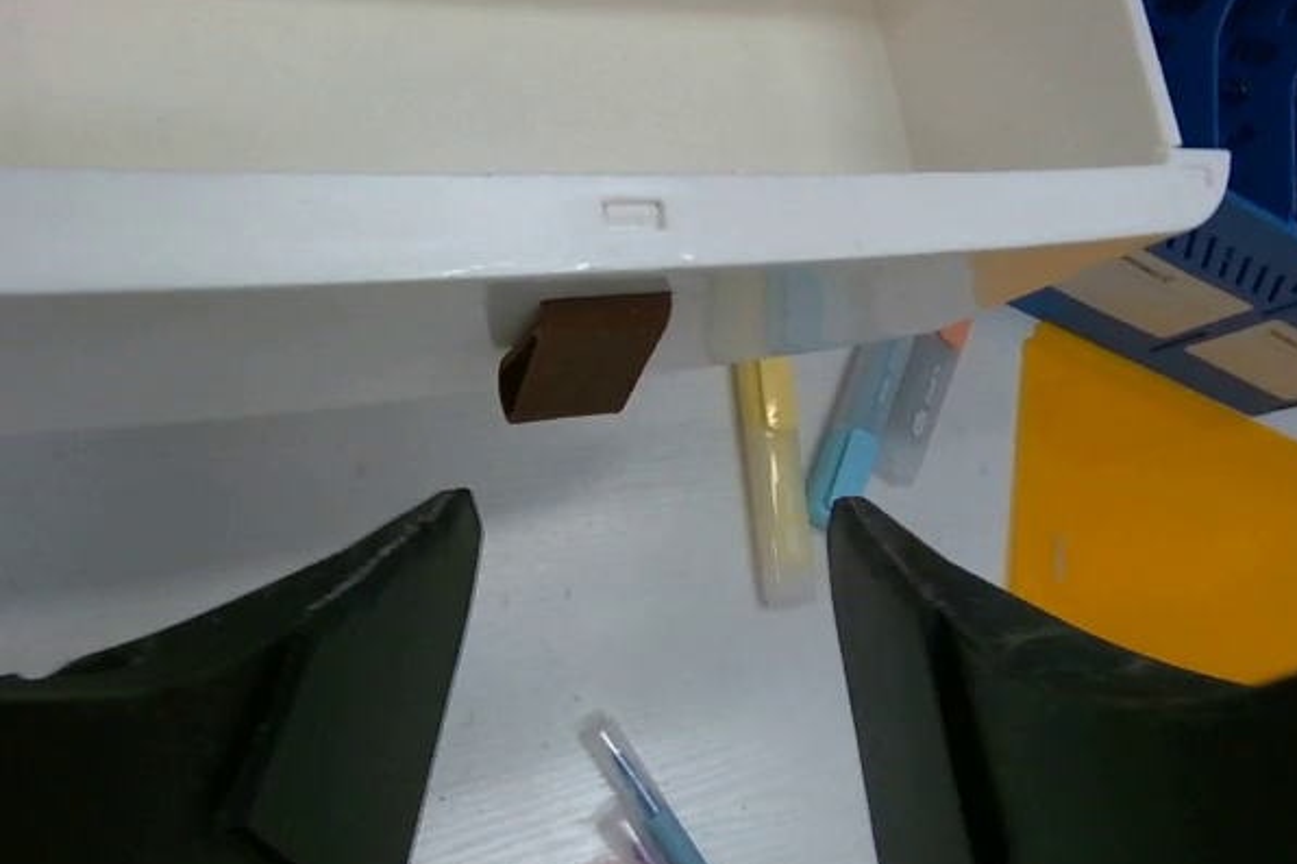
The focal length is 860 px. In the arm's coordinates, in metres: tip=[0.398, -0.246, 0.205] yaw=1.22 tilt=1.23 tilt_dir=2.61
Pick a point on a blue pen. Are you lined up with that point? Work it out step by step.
Blue pen: at (601, 736)
Where the gripper would land if it went straight down: (447, 599)
Gap right in the image ≈ 0.061 m
Gap up in the image ≈ -0.048 m
Image right, in the arm's axes = (cos(yaw), sin(yaw)) = (cos(1.22), sin(1.22)) = (0.344, 0.939)
Image up, in the arm's axes = (-sin(yaw), cos(yaw)) = (-0.939, 0.344)
Move = gap right · image right + gap up · image up = 0.061 · (0.344, 0.939) + (-0.048) · (-0.939, 0.344) = (0.066, 0.041) m
New position = tip + move = (0.398, -0.246) + (0.066, 0.041) = (0.464, -0.205) m
Distance to move = √(0.066² + 0.041²) = 0.078 m
Lined up (within 0.02 m)? 0.078 ≥ 0.02, so no
